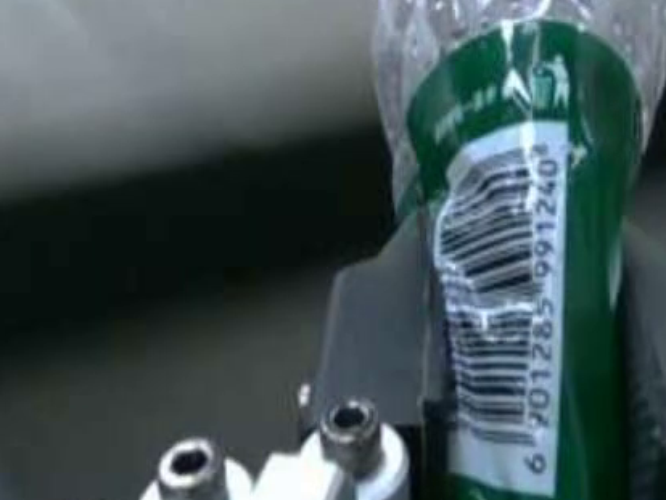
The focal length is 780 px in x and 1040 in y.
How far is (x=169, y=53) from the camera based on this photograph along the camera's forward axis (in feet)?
1.802

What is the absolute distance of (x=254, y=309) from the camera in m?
0.616

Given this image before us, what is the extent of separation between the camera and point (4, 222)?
0.541 metres

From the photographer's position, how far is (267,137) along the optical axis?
1.902 ft

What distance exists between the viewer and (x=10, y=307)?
0.559 metres

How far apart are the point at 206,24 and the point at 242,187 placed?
89 millimetres

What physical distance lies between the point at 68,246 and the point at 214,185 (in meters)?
0.100

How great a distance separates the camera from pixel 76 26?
52.7 cm

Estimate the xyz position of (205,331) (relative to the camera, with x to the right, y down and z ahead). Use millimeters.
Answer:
(-93, 46, 608)

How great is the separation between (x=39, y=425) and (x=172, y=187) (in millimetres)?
159

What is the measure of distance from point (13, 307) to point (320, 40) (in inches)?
9.67

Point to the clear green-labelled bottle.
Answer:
(522,330)

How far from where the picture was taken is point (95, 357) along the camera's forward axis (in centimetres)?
59.0

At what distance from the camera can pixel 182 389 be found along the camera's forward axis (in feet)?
2.012

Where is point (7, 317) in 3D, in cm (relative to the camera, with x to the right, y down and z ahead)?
(-21.3, 3.4, 55.9)
